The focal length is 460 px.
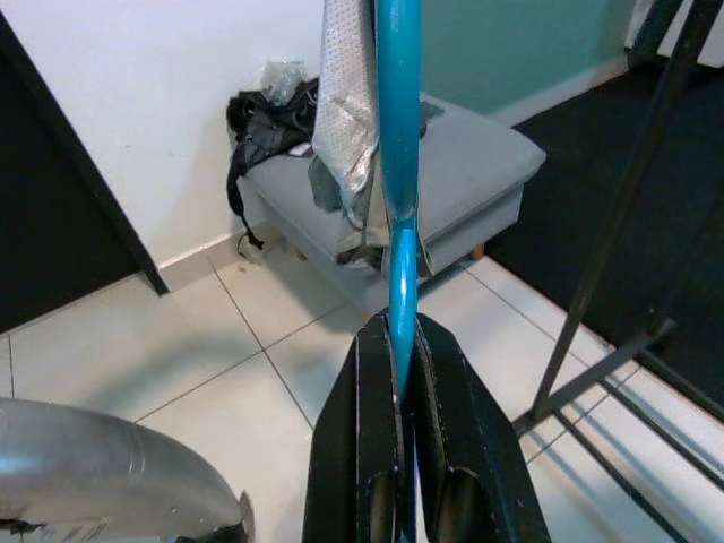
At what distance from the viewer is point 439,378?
79mm

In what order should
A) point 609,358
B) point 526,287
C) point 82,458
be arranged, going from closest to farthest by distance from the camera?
point 82,458 < point 609,358 < point 526,287

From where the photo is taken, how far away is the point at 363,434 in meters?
0.068

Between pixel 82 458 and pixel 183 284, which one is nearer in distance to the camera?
pixel 82 458

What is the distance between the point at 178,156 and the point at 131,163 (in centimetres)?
10.3

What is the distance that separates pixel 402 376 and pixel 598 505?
88.7 cm

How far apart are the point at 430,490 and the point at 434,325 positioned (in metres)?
0.039

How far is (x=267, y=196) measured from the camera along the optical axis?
0.985 meters

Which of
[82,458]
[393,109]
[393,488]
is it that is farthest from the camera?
[82,458]

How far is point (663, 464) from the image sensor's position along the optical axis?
0.794m

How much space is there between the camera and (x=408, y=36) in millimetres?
83

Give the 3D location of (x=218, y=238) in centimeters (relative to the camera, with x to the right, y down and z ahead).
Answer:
(-40.6, -5.7, 125.8)

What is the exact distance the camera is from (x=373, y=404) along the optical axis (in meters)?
0.073

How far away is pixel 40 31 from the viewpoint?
83.6 centimetres

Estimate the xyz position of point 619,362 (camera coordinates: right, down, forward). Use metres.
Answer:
(0.461, 0.189, 0.806)

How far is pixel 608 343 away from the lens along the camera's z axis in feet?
3.206

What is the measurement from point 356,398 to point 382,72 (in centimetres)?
5.9

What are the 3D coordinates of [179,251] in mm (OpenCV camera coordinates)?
(-502, -18, 1219)

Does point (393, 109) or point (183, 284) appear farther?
point (183, 284)

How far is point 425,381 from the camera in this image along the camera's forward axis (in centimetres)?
7.9

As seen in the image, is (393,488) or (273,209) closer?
(393,488)

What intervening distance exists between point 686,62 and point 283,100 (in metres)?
0.821

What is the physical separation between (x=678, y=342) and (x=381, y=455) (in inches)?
43.86
